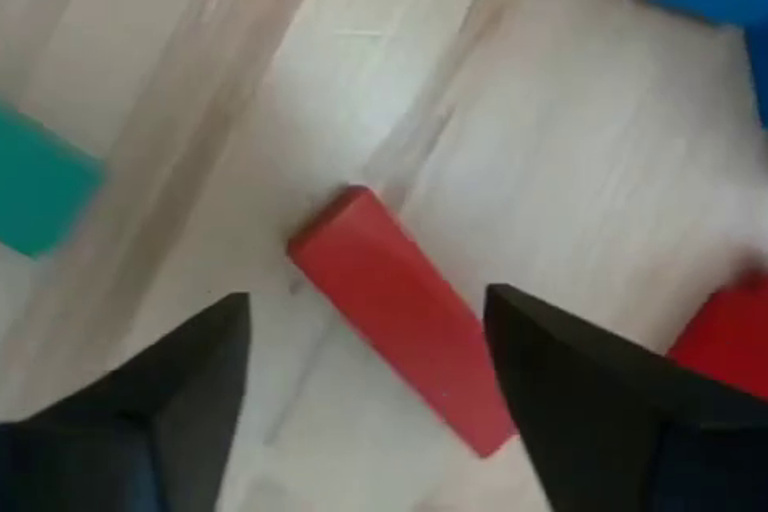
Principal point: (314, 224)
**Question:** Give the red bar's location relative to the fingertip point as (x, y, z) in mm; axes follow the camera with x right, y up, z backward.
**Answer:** (11, -5, -20)

